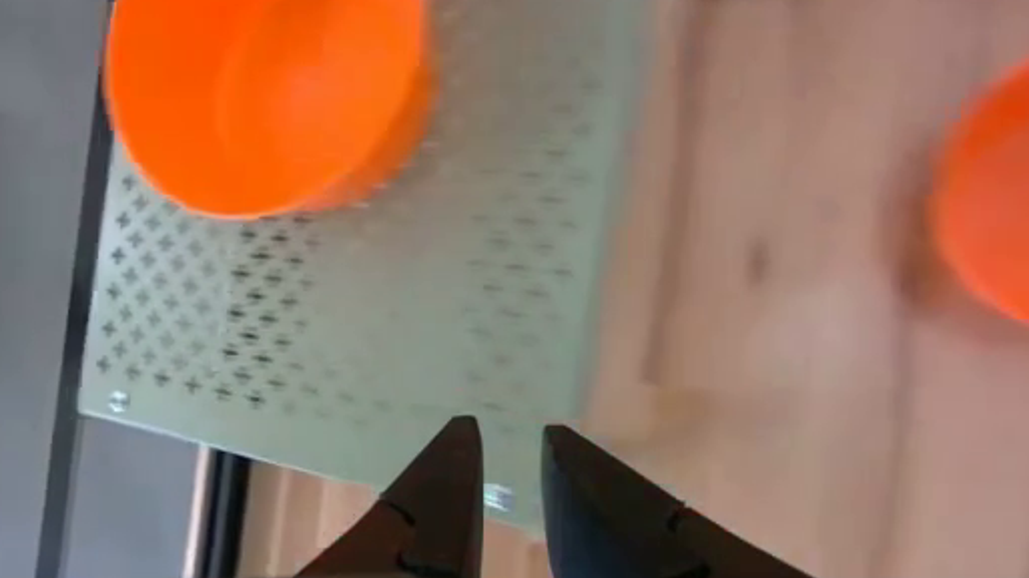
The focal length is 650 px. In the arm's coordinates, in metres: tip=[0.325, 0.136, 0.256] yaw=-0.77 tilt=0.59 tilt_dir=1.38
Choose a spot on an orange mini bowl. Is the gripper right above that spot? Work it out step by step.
Orange mini bowl: pixel (1015, 181)
Where the gripper would land: (644, 436)
Error right in the picture ≈ 0.167 m
Error up in the picture ≈ 0.113 m
Picture right, in the arm's axes = (cos(yaw), sin(yaw)) = (cos(-0.77), sin(-0.77)) = (0.718, -0.696)
Picture up, in the arm's axes = (-sin(yaw), cos(yaw)) = (0.696, 0.718)
Move = error right × picture right + error up × picture up = 0.167 × (0.718, -0.696) + 0.113 × (0.696, 0.718) = (0.199, -0.035) m
Target = tip + move = (0.325, 0.136) + (0.199, -0.035) = (0.524, 0.101) m
Distance to move = √(0.199² + (-0.035)²) = 0.202 m
Lined up (within 0.02 m)? 0.202 ≥ 0.02, so no
